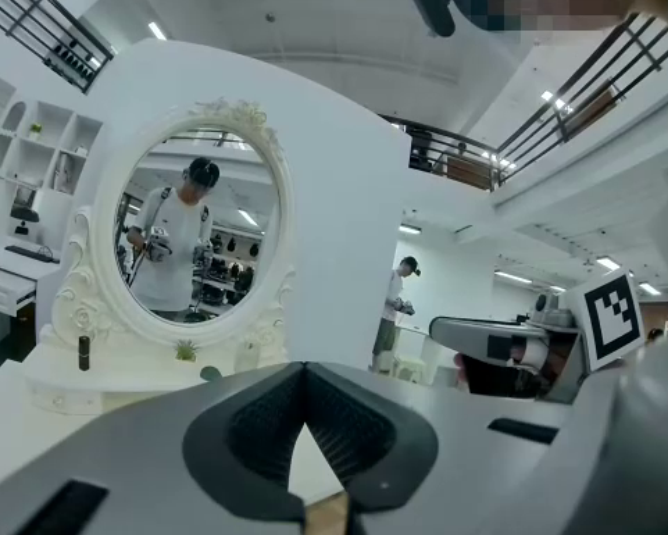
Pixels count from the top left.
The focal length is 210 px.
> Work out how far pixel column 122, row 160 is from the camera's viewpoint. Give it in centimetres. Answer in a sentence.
Pixel column 122, row 160 has a depth from the camera of 29.8 cm.
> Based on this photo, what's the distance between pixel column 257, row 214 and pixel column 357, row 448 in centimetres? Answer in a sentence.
Taking depth into account, pixel column 257, row 214 and pixel column 357, row 448 are 64.2 cm apart.
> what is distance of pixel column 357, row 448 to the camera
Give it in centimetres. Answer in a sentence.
The image puts pixel column 357, row 448 at a depth of 7.1 cm.
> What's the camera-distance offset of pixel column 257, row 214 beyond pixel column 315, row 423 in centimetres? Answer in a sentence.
The offset in depth of pixel column 257, row 214 relative to pixel column 315, row 423 is 51.8 cm.
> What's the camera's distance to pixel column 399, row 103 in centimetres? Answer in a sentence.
Pixel column 399, row 103 sits 406.2 cm from the camera.
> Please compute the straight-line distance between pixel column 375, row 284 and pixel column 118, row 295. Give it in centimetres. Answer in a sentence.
The direct distance between pixel column 375, row 284 and pixel column 118, row 295 works out to 92.8 cm.
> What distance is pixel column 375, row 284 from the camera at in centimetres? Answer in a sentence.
In this image, the depth of pixel column 375, row 284 is roughly 97.2 cm.
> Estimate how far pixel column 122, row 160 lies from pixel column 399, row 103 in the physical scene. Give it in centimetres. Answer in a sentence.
Pixel column 399, row 103 and pixel column 122, row 160 are 555.3 cm apart.
